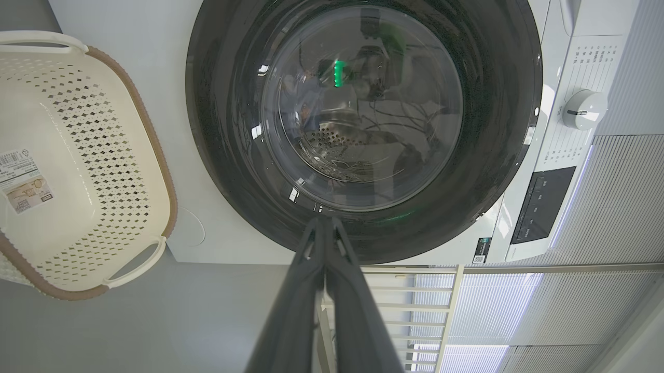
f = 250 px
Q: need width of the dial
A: 4.7 centimetres.
